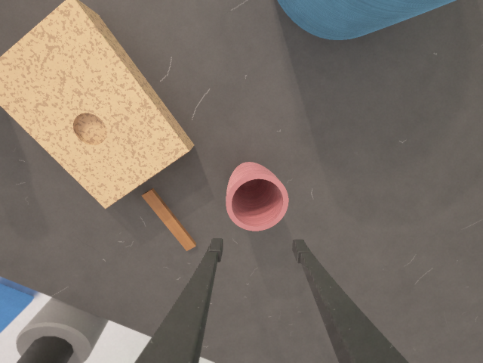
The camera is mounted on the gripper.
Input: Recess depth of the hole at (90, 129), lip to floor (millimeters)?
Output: 6 millimetres.
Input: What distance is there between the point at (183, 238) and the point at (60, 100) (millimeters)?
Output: 174 millimetres.
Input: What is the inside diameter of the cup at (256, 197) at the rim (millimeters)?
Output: 41 millimetres.
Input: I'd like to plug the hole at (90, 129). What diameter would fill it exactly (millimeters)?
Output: 27 millimetres.
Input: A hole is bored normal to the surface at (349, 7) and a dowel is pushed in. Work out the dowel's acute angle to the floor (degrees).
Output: 4°.
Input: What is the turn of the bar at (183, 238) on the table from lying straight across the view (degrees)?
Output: 61°.
